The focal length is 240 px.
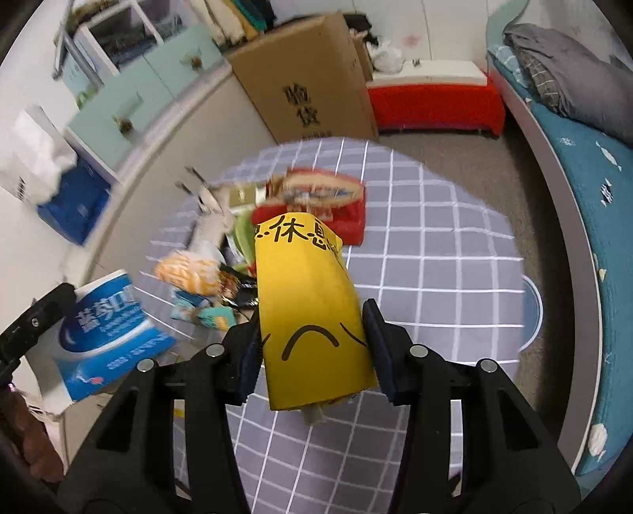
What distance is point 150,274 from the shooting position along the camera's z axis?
1.236ft

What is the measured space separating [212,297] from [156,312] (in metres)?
0.138

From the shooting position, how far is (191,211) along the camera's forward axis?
1.368ft

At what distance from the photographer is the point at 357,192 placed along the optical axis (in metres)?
0.258

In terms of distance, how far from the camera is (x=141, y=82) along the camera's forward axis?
0.530 m

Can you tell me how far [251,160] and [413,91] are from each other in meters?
1.061

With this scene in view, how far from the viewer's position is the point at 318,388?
0.080 m

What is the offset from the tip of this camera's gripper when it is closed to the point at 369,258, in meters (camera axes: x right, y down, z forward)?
(0.052, -0.021, 0.120)

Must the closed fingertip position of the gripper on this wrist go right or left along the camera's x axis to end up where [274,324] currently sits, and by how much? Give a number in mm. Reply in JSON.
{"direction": "left", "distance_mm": 19}

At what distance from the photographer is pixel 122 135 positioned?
535 millimetres

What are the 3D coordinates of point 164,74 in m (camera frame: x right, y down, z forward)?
(-0.570, -0.626, 0.604)

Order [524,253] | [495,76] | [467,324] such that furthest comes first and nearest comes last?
[495,76]
[524,253]
[467,324]

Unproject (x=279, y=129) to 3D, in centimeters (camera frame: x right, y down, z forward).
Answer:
(-18.6, -54.2, 106.5)

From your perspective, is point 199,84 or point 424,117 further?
point 424,117

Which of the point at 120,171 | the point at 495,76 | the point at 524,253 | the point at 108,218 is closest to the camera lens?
the point at 108,218

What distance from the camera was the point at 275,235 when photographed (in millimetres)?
119

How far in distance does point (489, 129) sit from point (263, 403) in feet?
5.138

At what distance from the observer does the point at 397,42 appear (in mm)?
1030

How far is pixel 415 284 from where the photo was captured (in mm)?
218

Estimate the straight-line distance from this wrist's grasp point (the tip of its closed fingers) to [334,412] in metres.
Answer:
0.129

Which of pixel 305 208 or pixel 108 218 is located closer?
pixel 305 208

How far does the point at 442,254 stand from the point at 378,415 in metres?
0.165

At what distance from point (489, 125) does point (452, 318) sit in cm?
139.7

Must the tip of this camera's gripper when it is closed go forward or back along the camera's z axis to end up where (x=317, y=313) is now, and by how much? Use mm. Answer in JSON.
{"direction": "back", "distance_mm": 33}

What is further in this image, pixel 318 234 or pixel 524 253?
pixel 524 253

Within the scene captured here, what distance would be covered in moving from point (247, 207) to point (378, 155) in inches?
7.52

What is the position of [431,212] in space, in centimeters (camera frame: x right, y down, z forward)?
(12.4, -3.5, 24.8)
